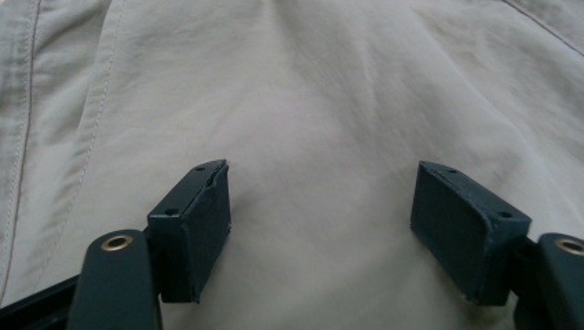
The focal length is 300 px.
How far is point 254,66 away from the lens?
157mm

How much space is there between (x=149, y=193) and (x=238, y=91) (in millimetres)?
64

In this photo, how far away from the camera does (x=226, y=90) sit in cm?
15.2

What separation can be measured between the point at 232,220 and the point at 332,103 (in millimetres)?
78

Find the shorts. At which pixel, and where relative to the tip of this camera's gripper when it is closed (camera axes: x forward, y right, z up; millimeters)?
[317, 103], offset (35, 3, 38)

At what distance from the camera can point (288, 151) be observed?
0.14 m

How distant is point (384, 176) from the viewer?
12.9 centimetres

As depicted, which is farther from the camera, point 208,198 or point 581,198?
point 581,198

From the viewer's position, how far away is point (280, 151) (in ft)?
0.44

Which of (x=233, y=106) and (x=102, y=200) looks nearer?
(x=102, y=200)

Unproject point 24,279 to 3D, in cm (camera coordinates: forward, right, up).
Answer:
(11.5, -10.4, -4.4)

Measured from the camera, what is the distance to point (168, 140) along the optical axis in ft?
0.46

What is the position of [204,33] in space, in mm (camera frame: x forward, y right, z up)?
(164, -48, 73)

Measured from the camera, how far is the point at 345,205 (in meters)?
0.13

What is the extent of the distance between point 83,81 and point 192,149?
2.76 inches

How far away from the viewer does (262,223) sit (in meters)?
0.11

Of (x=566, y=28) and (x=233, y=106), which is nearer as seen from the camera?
(x=233, y=106)

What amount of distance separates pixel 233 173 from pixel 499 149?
122 millimetres
